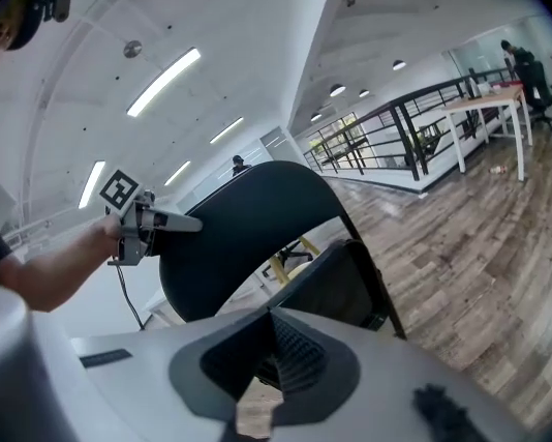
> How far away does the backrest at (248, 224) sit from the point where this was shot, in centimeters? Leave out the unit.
29.4
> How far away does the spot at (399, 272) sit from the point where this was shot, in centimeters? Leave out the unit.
85.9
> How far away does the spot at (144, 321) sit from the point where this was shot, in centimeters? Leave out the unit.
255.8
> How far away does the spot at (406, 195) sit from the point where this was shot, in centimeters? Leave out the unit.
148.9
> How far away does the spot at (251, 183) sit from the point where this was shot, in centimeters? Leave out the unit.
30.0
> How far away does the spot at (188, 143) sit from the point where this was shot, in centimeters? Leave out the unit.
471.0
